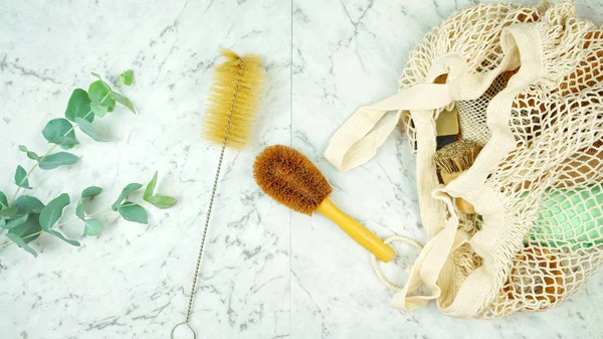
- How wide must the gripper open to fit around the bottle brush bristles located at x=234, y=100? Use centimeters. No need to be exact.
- roughly 7cm
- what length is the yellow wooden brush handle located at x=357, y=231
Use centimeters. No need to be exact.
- roughly 12cm
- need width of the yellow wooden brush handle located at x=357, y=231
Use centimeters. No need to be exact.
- roughly 2cm
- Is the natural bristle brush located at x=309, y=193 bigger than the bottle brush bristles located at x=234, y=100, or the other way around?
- the natural bristle brush
